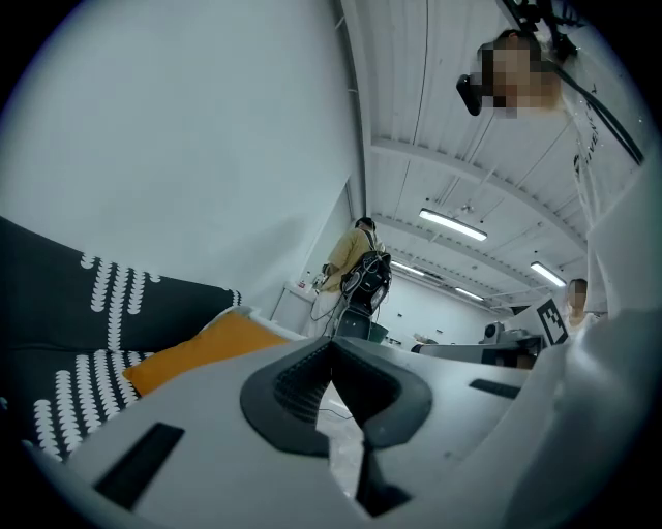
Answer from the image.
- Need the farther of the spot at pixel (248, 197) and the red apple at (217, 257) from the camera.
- not in frame
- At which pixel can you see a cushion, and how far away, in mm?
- (202, 349), 352 millimetres
